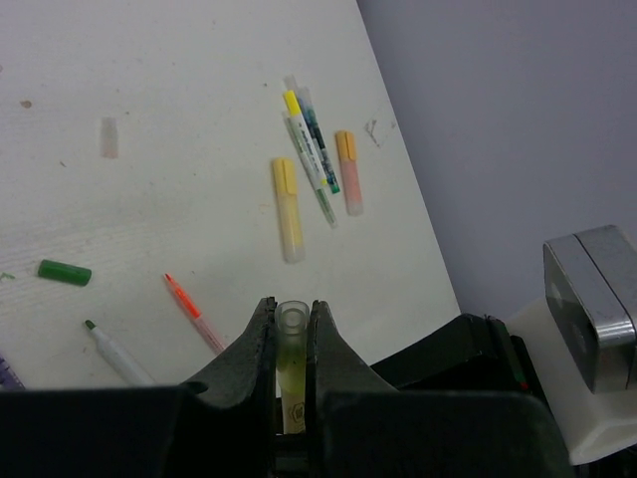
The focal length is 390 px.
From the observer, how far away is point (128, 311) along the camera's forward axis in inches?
11.76

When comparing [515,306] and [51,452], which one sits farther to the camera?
[515,306]

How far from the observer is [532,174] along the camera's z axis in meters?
0.611

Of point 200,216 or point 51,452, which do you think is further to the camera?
point 200,216

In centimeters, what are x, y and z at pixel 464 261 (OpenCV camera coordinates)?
(25.8, 3.6, 71.6)

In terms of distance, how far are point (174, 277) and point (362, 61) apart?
48.1 centimetres

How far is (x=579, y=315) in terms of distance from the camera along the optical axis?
0.375 ft

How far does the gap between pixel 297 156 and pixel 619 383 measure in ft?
1.324

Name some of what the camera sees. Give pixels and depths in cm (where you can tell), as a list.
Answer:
- yellow highlighter (287, 209): 42.6 cm
- orange highlighter (347, 172): 52.4 cm
- lone clear cap (107, 137)

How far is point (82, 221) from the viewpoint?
288mm

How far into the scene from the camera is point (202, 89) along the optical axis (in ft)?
1.286

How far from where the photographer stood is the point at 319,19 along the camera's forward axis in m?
0.570

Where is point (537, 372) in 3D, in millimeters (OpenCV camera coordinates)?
(80, 49, 145)

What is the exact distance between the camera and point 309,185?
0.476 m

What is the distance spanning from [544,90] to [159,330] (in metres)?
0.609

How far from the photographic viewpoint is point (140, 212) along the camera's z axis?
0.321 m

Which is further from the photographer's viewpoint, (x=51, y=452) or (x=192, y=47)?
(x=192, y=47)

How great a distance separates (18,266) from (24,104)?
0.119m
